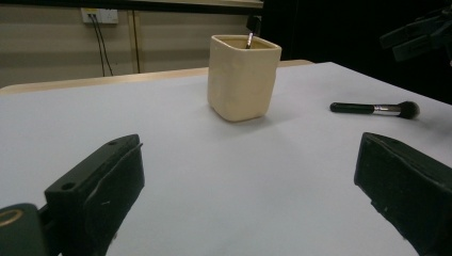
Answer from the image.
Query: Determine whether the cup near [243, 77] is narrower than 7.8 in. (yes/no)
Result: yes
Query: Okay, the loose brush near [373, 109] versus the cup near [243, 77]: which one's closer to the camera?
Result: the cup
